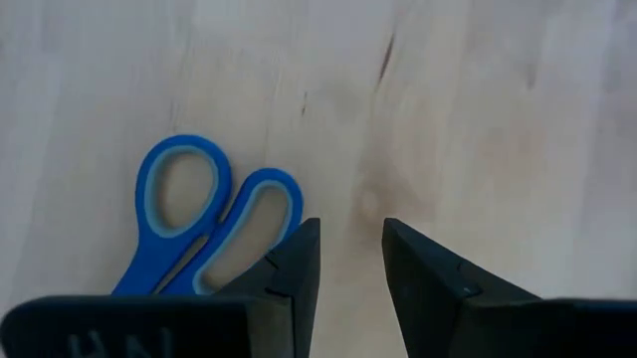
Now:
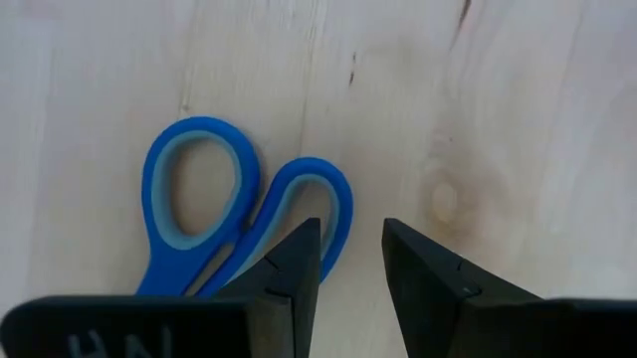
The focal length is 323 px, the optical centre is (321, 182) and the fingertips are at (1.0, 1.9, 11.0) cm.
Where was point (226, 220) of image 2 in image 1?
[204, 215]
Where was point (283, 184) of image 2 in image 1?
[250, 188]
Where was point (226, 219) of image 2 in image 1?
[204, 214]
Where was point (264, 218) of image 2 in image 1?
[234, 214]
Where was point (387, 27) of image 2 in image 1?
[330, 75]
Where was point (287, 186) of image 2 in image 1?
[253, 189]
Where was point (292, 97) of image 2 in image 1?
[257, 124]
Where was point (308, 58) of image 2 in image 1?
[271, 94]
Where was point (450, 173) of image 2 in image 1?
[374, 183]
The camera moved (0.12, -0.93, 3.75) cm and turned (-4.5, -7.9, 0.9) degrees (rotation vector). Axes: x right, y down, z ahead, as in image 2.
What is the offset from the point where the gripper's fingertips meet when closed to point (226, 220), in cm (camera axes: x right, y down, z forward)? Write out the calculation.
In image 1: (204, 215)
Lens distortion: small
With the camera's turn undone = (204, 215) rotated by (4.5, 7.9, -0.9) degrees = (253, 190)
Shift in y = 190 − 220 = -30 px
Pixels from centre = 190 − 182 = 8 px
Depth = (focal length × move down − pixels from centre × move ahead) ÷ shift = (323 × (-0.93) − 8 × 3.75) ÷ (-30) = (-300.39 − 30) ÷ (-30) = -330.39 ÷ (-30) = 11.0 cm
Right of the camera = (x − centre x) × depth ÷ focal length = (226 − 321) × 11.0 ÷ 323 = -3.2 cm
Down from the camera = (y − centre y) × depth ÷ focal length = (220 − 182) × 11.0 ÷ 323 = 1.3 cm
Offset = (right, down, depth) − fingertips = (-3.2, 1.3, 11.0) − (1.0, 1.9, 11.0) = (-4.2, -0.6, 0.0) cm
Would the fingertips close on that exact spot? maybe
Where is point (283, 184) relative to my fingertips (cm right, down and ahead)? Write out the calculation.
In image 1: (250, 188)
Lens distortion: small
With the camera's turn undone = (250, 188) rotated by (4.5, 7.9, -0.9) degrees = (295, 163)
Shift in y = 163 − 184 = -21 px
Pixels from centre = 163 − 182 = -19 px
Depth = (focal length × move down − pixels from centre × move ahead) ÷ shift = (323 × (-0.93) − (-19) × 3.75) ÷ (-21) = (-300.39 − (-71.25)) ÷ (-21) = -229.14 ÷ (-21) = 10.9 cm
Right of the camera = (x − centre x) × depth ÷ focal length = (283 − 321) × 10.9 ÷ 323 = -1.3 cm
Down from the camera = (y − centre y) × depth ÷ focal length = (184 − 182) × 10.9 ÷ 323 = 0.1 cm
Offset = (right, down, depth) − fingertips = (-1.3, 0.1, 10.9) − (1.0, 1.9, 11.0) = (-2.3, -1.8, -0.1) cm
Would the fingertips close on that exact spot? maybe
